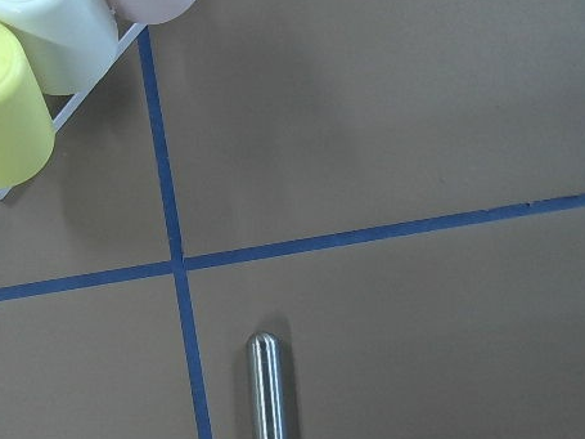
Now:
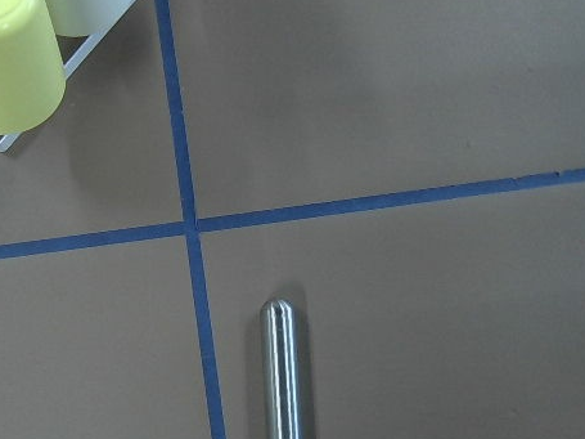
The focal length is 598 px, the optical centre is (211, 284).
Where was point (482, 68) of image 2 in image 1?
[452, 107]
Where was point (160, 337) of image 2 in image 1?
[151, 372]
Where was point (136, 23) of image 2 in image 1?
[123, 75]
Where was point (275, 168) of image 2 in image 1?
[257, 207]
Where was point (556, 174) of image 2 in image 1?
[526, 205]
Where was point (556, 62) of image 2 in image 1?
[522, 98]
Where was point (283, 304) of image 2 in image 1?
[267, 337]
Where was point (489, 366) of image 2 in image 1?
[468, 391]
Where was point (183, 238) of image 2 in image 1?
[171, 277]
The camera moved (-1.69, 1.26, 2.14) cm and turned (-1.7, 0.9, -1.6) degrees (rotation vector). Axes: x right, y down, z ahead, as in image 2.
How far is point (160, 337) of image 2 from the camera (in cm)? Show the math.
Match in image 1: (151, 372)
Lens distortion: small
Without the rotation = (151, 372) rotated by (1.7, -0.9, 1.6) degrees = (140, 352)
Shift in x = 140 - 160 = -20 px
Pixels from centre = 140 - 211 = -71 px
Depth = (focal length × move right - pixels from centre × move ahead) / shift = (598 × (-1.69) - (-71) × 2.14) / (-20) = (-1010.62 - (-151.94)) / (-20) = -858.68 / (-20) = 42.9 cm
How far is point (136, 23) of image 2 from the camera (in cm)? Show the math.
Match in image 1: (123, 75)
Lens distortion: small
Without the rotation = (123, 75) rotated by (1.7, -0.9, 1.6) degrees = (119, 52)
Shift in y = 52 - 23 = 29 px
Pixels from centre = 52 - 284 = -232 px
Depth = (focal length × move down - pixels from centre × move ahead) / shift = (598 × 1.26 - (-232) × 2.14) / 29 = (753.48 - (-496.48)) / 29 = 1249.96 / 29 = 43.1 cm
